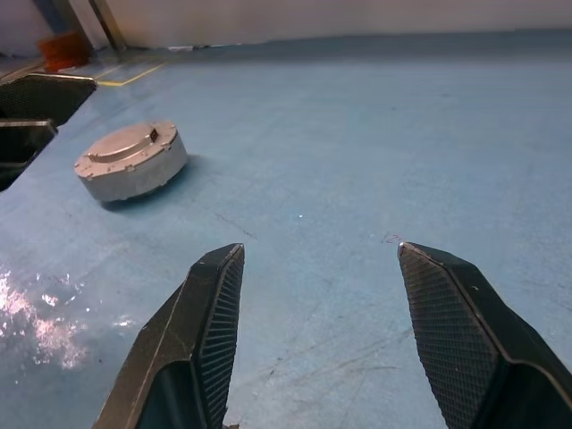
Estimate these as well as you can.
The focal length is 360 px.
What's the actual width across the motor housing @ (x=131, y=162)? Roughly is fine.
About 0.09 m.

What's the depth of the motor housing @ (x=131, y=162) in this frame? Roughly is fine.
I'd estimate 0.30 m.

